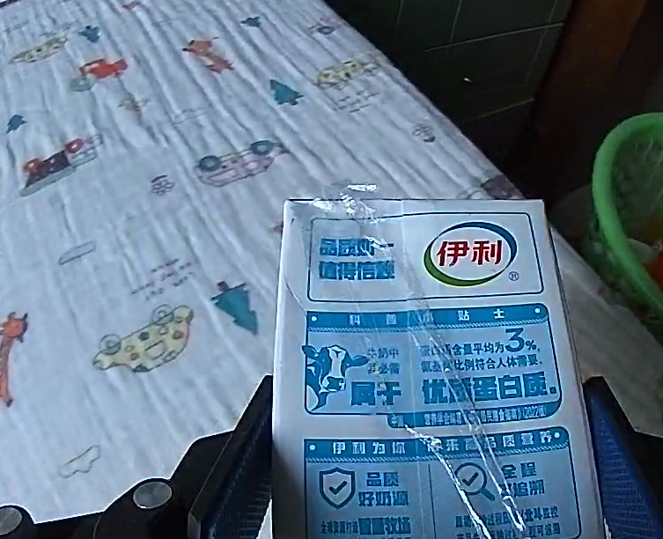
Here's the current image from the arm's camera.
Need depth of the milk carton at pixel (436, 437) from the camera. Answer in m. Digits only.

0.10

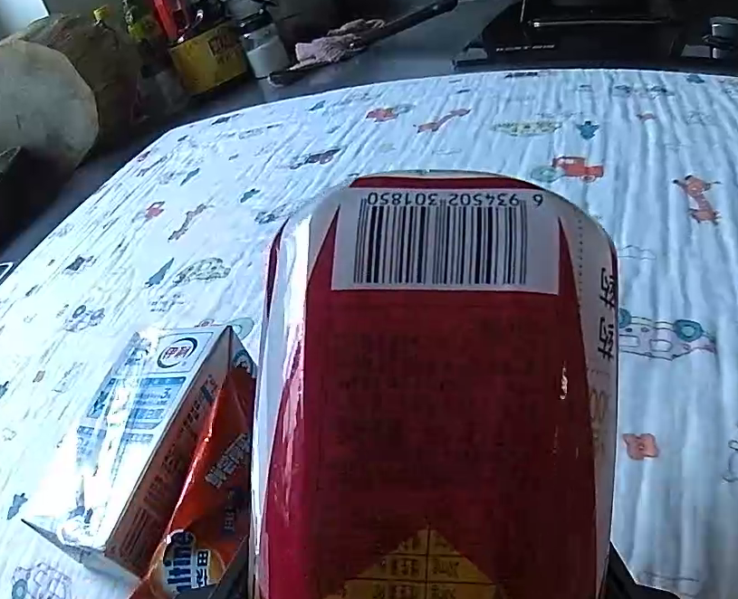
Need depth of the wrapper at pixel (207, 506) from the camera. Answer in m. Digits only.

0.17

